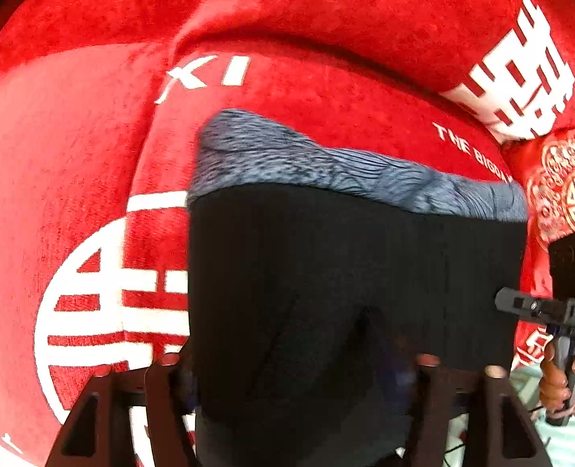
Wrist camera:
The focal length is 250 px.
| grey patterned waistband pixel | (350, 174) |
